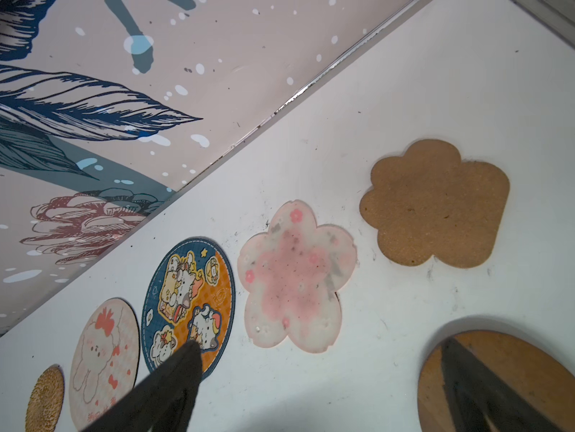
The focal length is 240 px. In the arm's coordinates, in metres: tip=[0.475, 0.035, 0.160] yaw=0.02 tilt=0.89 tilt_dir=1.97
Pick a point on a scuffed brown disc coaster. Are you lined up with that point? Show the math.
Scuffed brown disc coaster: pixel (493, 384)
Where the gripper would land if lowered vertically: (389, 327)
Error right in the image ~ 0.055 m
Error up in the image ~ -0.004 m
Image right, in the arm's axes = (cos(yaw), sin(yaw)) = (cos(0.02), sin(0.02)) = (1.000, 0.020)
Image up, in the arm's axes = (-sin(yaw), cos(yaw)) = (-0.020, 1.000)
Move = error right * image right + error up * image up = 0.055 * (1.000, 0.020) + (-0.004) * (-0.020, 1.000) = (0.055, -0.003) m
Goal = tip + move = (0.475, 0.035) + (0.055, -0.003) = (0.530, 0.032) m
Length of the move = sqrt(0.055**2 + (-0.003)**2) = 0.055 m
Lined up (within 0.02 m)? 0.055 >= 0.02, so no
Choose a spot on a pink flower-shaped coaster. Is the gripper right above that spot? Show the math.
Pink flower-shaped coaster: pixel (297, 261)
Where the gripper would land if lowered vertically: (389, 327)
Error right in the image ~ -0.097 m
Error up in the image ~ 0.060 m
Image right, in the arm's axes = (cos(yaw), sin(yaw)) = (cos(0.02), sin(0.02)) = (1.000, 0.020)
Image up, in the arm's axes = (-sin(yaw), cos(yaw)) = (-0.020, 1.000)
Move = error right * image right + error up * image up = -0.097 * (1.000, 0.020) + 0.060 * (-0.020, 1.000) = (-0.098, 0.058) m
Goal = tip + move = (0.475, 0.035) + (-0.098, 0.058) = (0.377, 0.093) m
Length of the move = sqrt((-0.098)**2 + 0.058**2) = 0.114 m
Lined up (within 0.02 m)? 0.114 >= 0.02, so no
